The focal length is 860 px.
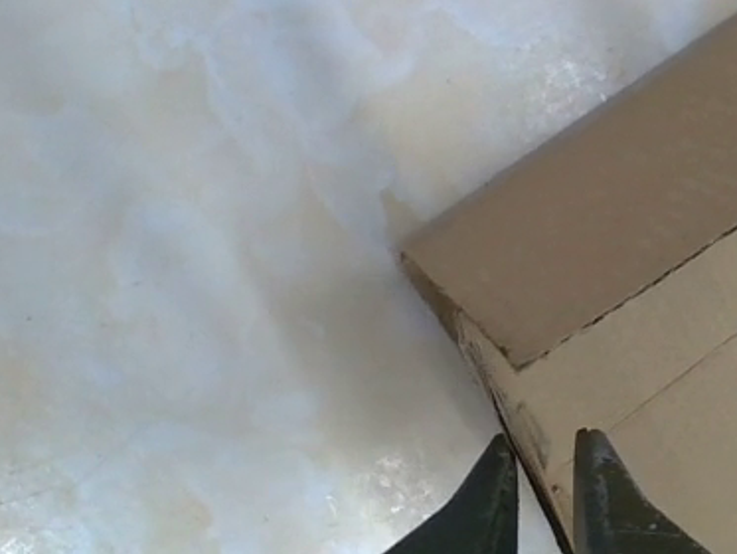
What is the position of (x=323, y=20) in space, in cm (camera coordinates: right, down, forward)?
(-0.8, -4.9, 17.4)

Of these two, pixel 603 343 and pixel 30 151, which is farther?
pixel 603 343

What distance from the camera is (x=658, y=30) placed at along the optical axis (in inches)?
7.22

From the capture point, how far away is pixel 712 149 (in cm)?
16.9

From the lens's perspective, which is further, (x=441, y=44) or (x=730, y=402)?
(x=730, y=402)

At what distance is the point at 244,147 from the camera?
6.89 inches

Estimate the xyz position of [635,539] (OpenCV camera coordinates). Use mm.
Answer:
(30, 29, 91)

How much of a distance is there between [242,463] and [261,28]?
86 millimetres

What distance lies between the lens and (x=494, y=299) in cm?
17.0

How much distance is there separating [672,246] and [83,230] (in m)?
0.11

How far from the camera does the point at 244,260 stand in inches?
7.00

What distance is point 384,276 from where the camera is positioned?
182mm

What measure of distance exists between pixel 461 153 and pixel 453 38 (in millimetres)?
23

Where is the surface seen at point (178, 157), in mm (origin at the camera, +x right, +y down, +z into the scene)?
(-34, -22, 174)

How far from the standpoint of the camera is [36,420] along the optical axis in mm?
177

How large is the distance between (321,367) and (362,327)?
0.01 m

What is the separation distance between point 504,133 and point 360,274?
0.04 metres

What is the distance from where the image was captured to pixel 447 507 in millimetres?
108

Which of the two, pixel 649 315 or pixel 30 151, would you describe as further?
pixel 649 315

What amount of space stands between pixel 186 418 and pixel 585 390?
8.7 centimetres

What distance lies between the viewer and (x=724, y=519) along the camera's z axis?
20.5cm
